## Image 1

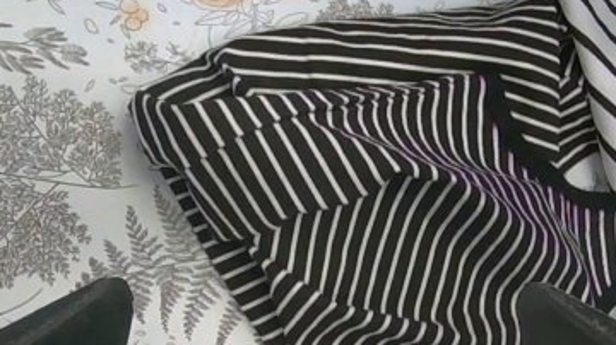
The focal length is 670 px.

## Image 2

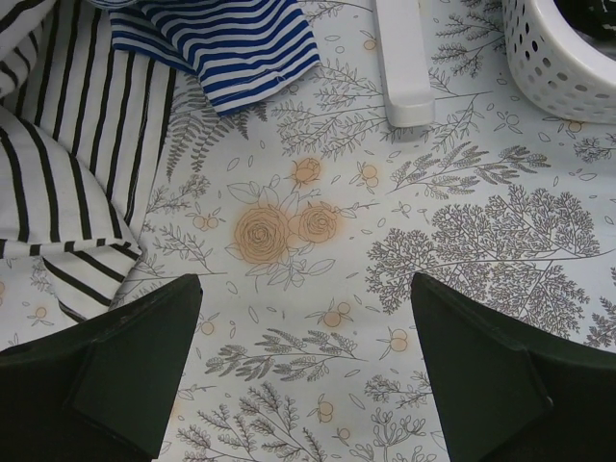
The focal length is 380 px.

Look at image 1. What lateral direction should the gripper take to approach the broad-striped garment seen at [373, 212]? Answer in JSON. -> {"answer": "right"}
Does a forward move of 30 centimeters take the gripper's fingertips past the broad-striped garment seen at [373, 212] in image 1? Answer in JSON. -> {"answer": true}
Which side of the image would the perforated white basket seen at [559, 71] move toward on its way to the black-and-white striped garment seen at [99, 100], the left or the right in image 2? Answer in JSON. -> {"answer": "left"}
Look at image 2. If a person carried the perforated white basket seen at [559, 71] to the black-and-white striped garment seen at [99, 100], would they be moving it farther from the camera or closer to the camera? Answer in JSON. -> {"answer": "farther"}
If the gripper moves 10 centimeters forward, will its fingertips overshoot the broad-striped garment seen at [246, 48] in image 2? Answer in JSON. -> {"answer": false}
